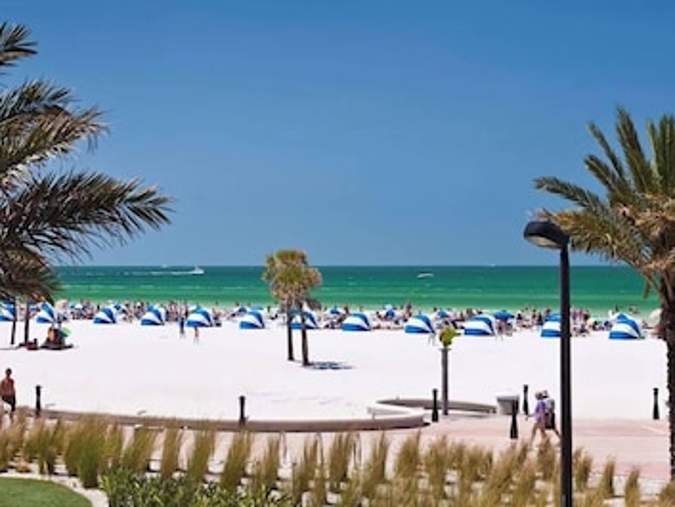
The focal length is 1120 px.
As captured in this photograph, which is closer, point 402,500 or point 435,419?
point 402,500

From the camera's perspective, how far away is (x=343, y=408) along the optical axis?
35992 millimetres

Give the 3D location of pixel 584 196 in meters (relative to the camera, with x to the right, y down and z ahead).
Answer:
(4.92, -1.15, 22.60)

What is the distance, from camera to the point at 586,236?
860 inches

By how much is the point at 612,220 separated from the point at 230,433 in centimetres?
1176

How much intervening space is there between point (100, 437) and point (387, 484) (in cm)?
616

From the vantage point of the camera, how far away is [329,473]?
21.1 m

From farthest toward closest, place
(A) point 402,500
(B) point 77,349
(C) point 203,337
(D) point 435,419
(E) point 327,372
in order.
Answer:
(C) point 203,337 → (B) point 77,349 → (E) point 327,372 → (D) point 435,419 → (A) point 402,500

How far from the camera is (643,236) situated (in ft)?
71.6

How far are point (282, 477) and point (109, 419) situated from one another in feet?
29.6

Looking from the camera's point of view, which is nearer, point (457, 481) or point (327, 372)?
point (457, 481)

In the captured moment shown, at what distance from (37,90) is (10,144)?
76cm

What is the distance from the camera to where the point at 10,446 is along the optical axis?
76.8 feet

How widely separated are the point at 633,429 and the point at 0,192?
2434 cm

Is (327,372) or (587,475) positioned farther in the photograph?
(327,372)

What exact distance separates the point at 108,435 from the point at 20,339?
2149 inches

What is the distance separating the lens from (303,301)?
51347mm

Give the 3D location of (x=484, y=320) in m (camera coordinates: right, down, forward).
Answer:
(9.66, 4.40, 74.19)

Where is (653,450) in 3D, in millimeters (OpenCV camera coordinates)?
(7548, 4716, 27211)

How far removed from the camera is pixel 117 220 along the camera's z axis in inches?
442

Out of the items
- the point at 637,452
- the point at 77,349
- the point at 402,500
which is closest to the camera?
the point at 402,500

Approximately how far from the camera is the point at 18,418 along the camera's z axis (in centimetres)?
2482

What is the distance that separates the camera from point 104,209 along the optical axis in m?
11.2
